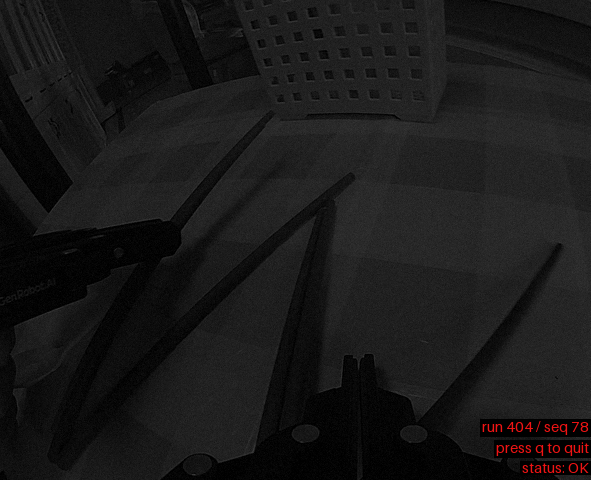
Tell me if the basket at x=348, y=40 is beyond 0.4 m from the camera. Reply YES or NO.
NO
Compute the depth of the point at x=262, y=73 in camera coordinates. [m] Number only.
0.265
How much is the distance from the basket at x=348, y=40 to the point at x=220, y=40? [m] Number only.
1.350
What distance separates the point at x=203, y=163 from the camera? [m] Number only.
0.290
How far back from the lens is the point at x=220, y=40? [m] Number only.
1.281
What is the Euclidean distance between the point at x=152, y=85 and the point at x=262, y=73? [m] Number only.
5.057
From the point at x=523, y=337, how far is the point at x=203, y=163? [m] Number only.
0.271
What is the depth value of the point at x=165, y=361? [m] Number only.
0.160
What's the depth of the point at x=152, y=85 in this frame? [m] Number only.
4.331
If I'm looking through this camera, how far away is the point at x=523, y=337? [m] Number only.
0.111
